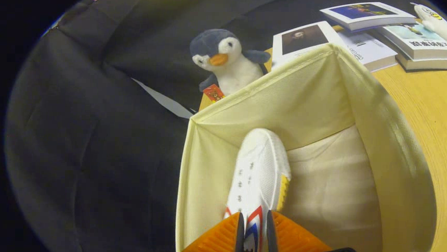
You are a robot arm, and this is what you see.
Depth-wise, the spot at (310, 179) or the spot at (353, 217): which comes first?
the spot at (353, 217)
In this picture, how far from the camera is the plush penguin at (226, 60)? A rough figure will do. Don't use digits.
twelve inches
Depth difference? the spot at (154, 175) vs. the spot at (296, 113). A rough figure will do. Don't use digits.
twenty inches
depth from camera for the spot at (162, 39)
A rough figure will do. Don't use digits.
twenty-four inches
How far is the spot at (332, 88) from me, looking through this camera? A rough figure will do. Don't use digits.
six inches
